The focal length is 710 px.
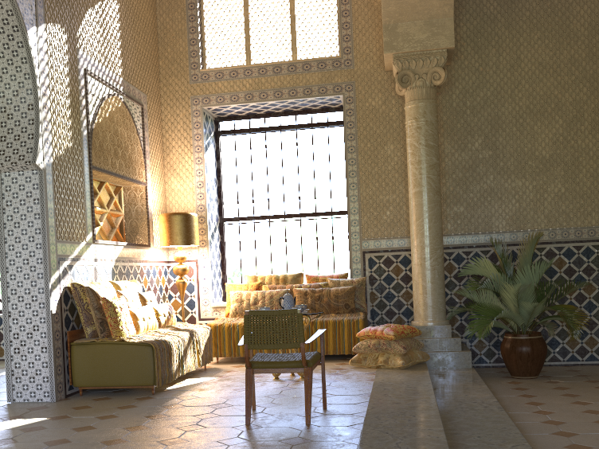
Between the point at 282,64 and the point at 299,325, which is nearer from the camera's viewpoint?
the point at 299,325

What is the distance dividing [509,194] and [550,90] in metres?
2.03

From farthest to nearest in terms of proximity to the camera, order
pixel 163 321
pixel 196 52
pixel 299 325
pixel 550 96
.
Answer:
pixel 196 52
pixel 550 96
pixel 163 321
pixel 299 325

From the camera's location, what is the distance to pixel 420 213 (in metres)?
12.7

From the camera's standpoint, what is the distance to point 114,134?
11878 millimetres

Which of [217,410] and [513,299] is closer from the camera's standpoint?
[217,410]

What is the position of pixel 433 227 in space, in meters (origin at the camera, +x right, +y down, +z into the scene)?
(2.38, 0.06, 12.62)

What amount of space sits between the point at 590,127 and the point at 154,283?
28.0 ft

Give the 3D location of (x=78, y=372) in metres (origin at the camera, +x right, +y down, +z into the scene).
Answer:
(-3.05, 2.04, 9.50)

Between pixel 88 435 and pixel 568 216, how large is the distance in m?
9.67

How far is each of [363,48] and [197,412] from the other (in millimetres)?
8439

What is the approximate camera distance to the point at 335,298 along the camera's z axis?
12896 mm

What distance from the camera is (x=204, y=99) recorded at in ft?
46.9

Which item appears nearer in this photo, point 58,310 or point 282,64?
point 58,310

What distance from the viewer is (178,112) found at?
47.2 ft

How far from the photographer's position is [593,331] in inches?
511

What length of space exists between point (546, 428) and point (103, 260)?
6905 millimetres

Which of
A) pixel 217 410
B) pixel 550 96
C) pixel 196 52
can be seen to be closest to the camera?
pixel 217 410

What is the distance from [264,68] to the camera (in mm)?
14165

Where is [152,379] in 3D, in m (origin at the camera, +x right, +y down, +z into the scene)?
(-1.99, 2.09, 9.36)

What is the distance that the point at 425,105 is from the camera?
41.9 feet

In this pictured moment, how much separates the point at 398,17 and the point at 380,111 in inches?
71.9

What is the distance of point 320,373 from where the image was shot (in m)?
10.8
